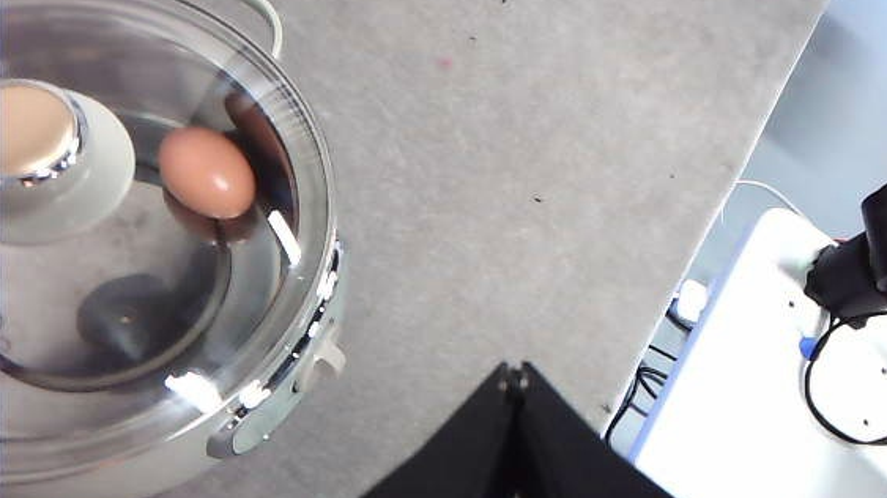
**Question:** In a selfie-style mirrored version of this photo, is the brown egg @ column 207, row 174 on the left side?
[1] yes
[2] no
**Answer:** [2]

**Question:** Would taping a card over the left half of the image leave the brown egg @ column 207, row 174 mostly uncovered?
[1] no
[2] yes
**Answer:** [1]

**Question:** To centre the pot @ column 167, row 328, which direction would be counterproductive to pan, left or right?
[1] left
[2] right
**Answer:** [2]

